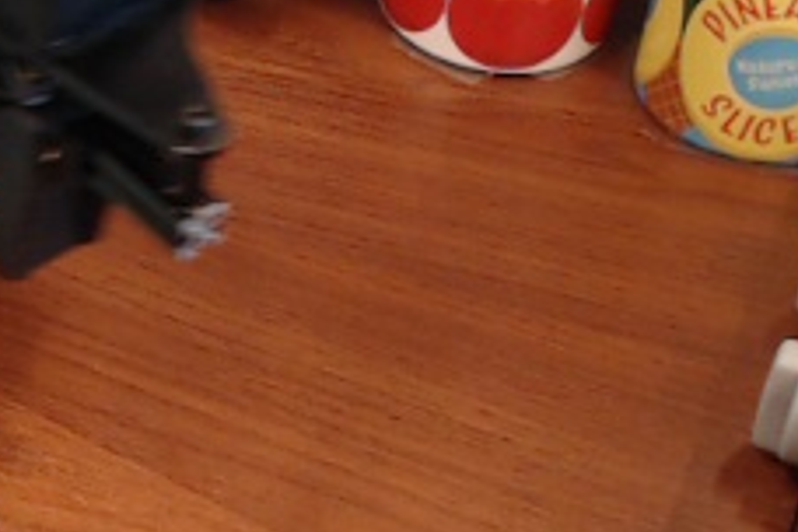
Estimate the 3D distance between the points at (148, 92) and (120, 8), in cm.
2.1
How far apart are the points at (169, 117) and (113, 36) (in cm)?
2.4
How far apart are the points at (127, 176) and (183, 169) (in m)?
0.016
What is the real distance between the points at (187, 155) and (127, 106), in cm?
1.5
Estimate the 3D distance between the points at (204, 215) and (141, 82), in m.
0.028
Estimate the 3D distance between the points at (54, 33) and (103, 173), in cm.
3.2
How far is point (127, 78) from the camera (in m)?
0.398
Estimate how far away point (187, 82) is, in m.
0.398
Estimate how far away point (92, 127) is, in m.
0.415
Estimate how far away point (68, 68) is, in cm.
39.8
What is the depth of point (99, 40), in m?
0.404
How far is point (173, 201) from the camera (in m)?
0.404
